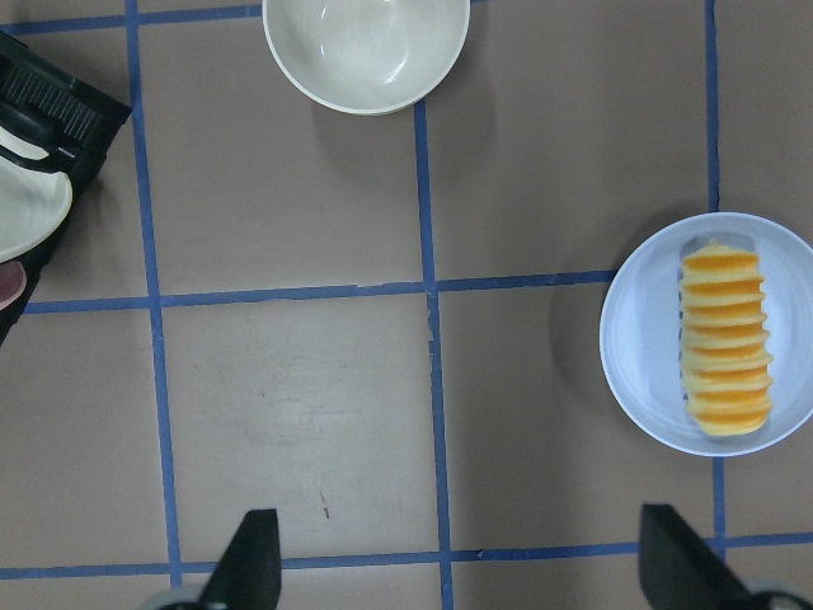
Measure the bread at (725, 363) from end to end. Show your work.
True size ≈ 15.3 cm
Endpoints: (725, 245), (725, 436)
Size in pixels = 436 - 245 = 191 px
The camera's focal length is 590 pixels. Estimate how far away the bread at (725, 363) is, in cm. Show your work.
Depth = focal length * true size / size in pixels = 590 * 15.3 / 191 = 47.3 cm
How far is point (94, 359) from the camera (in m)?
0.52
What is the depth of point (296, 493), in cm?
52.2
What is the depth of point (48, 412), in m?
0.52
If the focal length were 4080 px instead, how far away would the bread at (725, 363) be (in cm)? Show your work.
Depth = focal length * true size / size in pixels = 4080 * 15.3 / 191 = 326.8 cm
